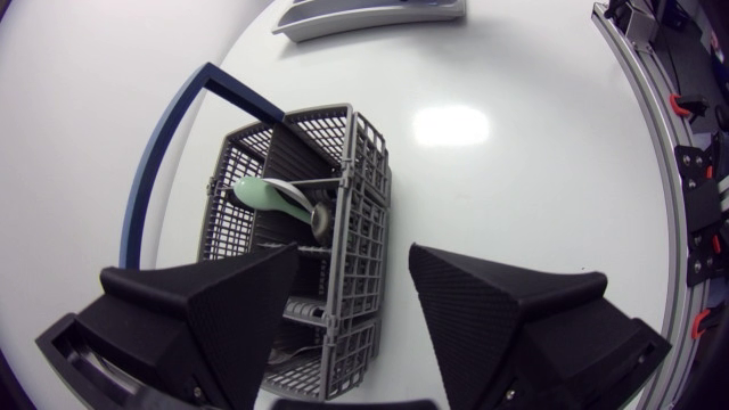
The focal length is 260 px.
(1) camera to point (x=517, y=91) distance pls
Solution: 12.2 in
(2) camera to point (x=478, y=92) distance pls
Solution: 13.1 in
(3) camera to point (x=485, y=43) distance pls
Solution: 14.0 in
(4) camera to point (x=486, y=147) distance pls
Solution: 12.0 in
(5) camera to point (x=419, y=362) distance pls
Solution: 8.5 in
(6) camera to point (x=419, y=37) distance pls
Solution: 15.9 in
